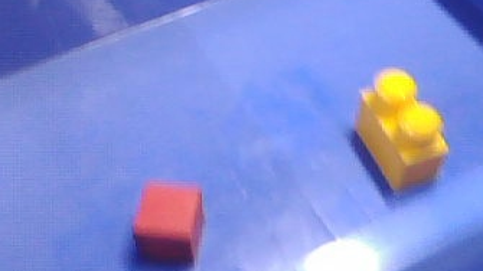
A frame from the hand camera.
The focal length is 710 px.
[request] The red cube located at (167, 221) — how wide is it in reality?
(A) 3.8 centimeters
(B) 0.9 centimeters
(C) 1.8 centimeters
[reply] (A) 3.8 centimeters
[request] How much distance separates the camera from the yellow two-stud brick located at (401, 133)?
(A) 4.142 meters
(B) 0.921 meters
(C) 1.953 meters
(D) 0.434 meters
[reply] (D) 0.434 meters
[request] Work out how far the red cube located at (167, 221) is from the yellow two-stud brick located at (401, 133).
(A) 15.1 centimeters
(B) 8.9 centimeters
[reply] (A) 15.1 centimeters
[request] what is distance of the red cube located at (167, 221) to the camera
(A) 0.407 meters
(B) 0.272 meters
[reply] (A) 0.407 meters
